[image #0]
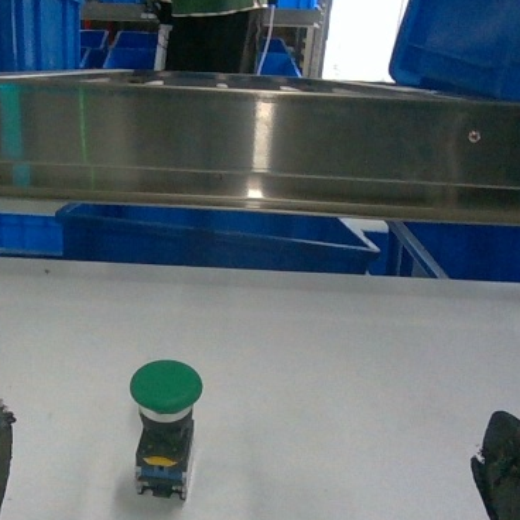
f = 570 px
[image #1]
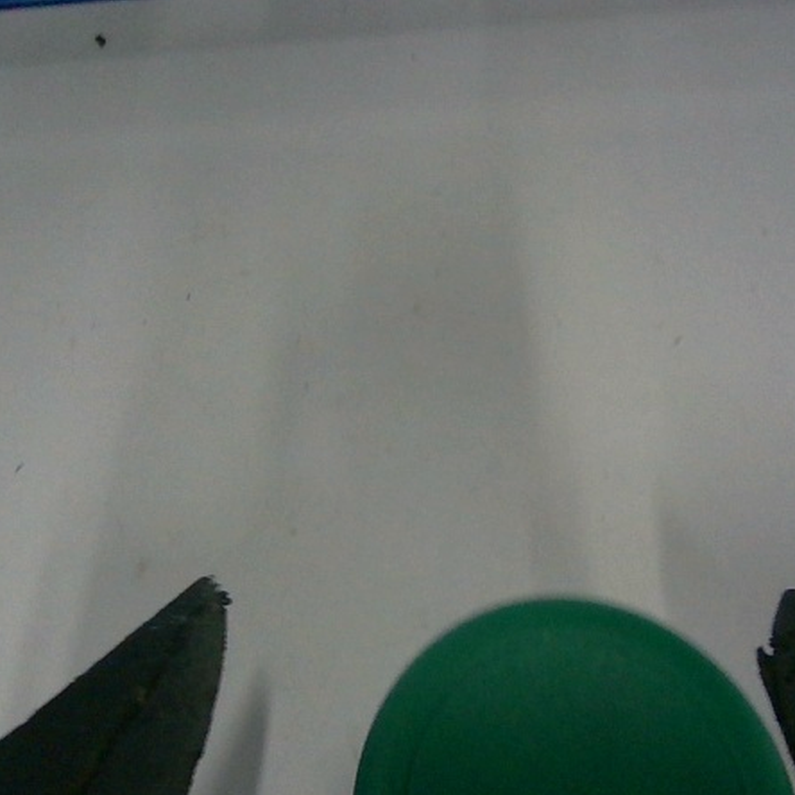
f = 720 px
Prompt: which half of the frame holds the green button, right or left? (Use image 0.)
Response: Left.

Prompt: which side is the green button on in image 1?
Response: Right.

